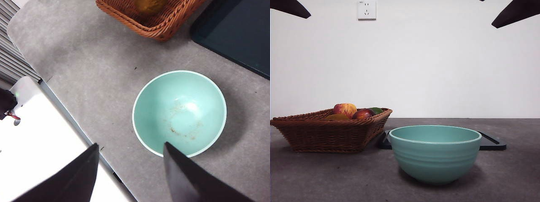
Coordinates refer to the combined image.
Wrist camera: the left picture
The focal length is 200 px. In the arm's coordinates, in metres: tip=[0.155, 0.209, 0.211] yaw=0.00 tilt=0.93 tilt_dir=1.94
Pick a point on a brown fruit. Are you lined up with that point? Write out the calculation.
Brown fruit: pixel (150, 1)
Going straight down, the gripper lands at: (190, 181)
Error right in the picture ≈ -0.022 m
Error up in the picture ≈ 0.297 m
Picture right, in the arm's axes = (cos(yaw), sin(yaw)) = (cos(0.00), sin(0.00)) = (1.000, 0.000)
Picture up, in the arm's axes = (-sin(yaw), cos(yaw)) = (0.000, 1.000)
Move = error right × picture right + error up × picture up = -0.022 × (1.000, 0.000) + 0.297 × (0.000, 1.000) = (-0.022, 0.297) m
Target = tip + move = (0.155, 0.209) + (-0.022, 0.297) = (0.133, 0.506) m
Length of the move = √((-0.022)² + 0.297²) = 0.298 m
Lined up (within 0.02 m)? 0.298 ≥ 0.02, so no
